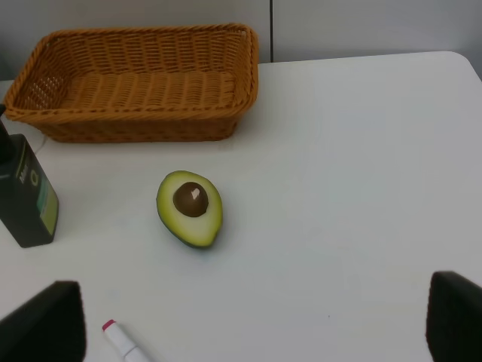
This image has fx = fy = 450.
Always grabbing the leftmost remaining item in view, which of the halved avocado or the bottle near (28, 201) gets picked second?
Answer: The halved avocado.
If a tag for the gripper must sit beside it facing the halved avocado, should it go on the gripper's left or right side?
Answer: Left.
